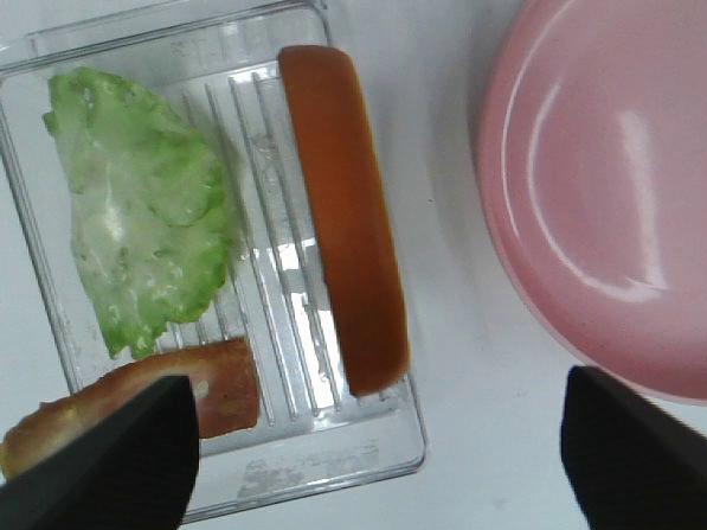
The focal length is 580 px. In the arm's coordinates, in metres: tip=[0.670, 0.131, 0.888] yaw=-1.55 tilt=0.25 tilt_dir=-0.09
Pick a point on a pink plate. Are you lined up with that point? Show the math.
Pink plate: at (619, 131)
Spot straight below the gripper: (371, 369)
Offset right in the image: about 0.117 m
Offset up in the image: about 0.074 m
Image right, in the arm's axes = (cos(yaw), sin(yaw)) = (cos(-1.55), sin(-1.55)) = (0.021, -1.000)
Image up, in the arm's axes = (-sin(yaw), cos(yaw)) = (1.000, 0.021)
Move = offset right * image right + offset up * image up = 0.117 * (0.021, -1.000) + 0.074 * (1.000, 0.021) = (0.076, -0.115) m
Goal = tip + move = (0.670, 0.131) + (0.076, -0.115) = (0.746, 0.016) m
Distance to move = sqrt(0.076^2 + (-0.115)^2) = 0.138 m
Lined up (within 0.02 m)? 0.138 >= 0.02, so no
